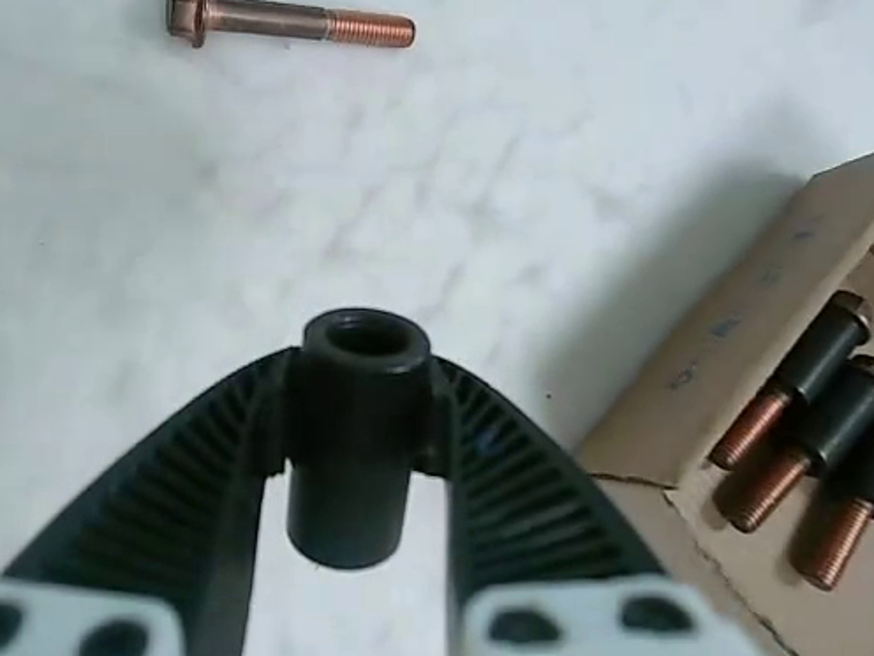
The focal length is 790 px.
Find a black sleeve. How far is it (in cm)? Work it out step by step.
Location: (360, 457)
Endpoints: (367, 309), (367, 566)
Apparent size = 566 − 309 = 257 px
True size ≈ 4.2 cm
Depth = focal length × true size / apparent size = 790 × 4.2 / 257 = 12.9 cm
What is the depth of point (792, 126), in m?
0.297
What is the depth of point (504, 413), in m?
0.112
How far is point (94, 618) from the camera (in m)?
0.073
